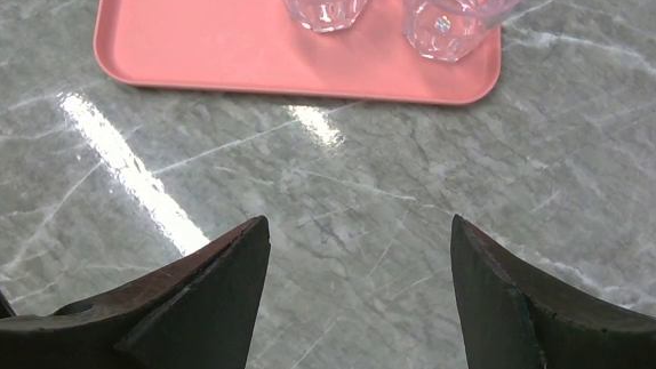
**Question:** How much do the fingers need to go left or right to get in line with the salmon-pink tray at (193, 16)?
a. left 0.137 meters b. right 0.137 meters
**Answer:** a

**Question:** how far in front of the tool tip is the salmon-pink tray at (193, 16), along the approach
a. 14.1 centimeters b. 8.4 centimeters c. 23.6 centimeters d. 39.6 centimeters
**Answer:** c

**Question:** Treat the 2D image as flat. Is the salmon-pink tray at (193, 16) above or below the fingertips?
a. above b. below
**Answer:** a

